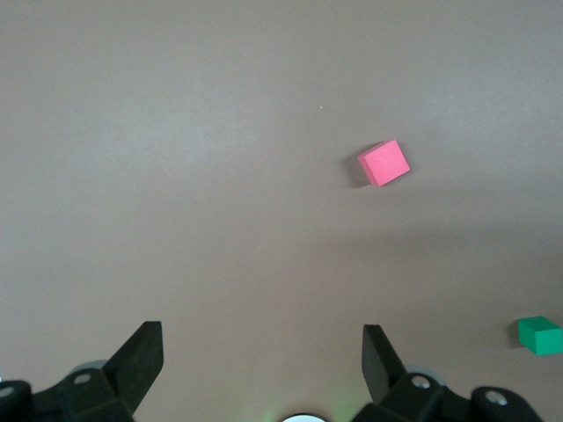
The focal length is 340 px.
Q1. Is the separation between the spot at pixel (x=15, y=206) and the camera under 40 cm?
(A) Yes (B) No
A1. (B)

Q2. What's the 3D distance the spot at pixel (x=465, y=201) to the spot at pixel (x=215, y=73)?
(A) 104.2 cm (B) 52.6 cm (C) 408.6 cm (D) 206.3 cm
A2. (B)

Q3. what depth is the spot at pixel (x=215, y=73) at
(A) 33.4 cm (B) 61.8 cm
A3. (B)

